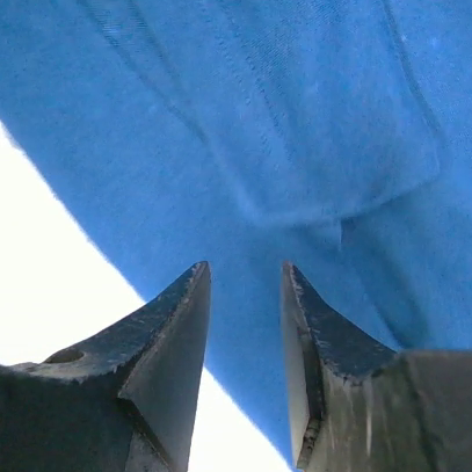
Q: Tell me whether the navy cloth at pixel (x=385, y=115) is left or right of the end effector.
A: right
Q: How far is the navy cloth beyond where the jaws currently end, along the gripper axis (centimeters)? Just the number.
A: 4.7
